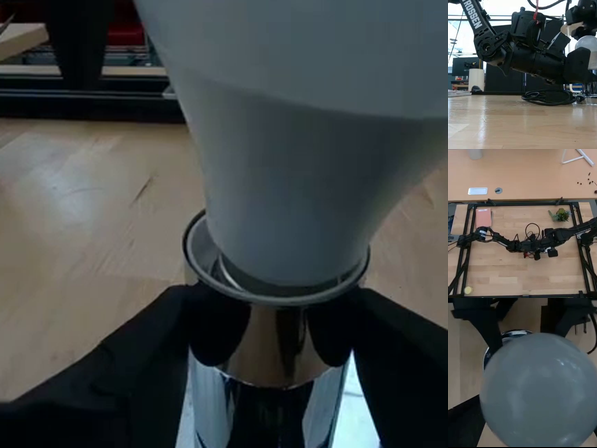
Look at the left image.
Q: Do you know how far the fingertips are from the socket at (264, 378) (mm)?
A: around 24 mm
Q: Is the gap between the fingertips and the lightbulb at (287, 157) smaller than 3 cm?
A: no
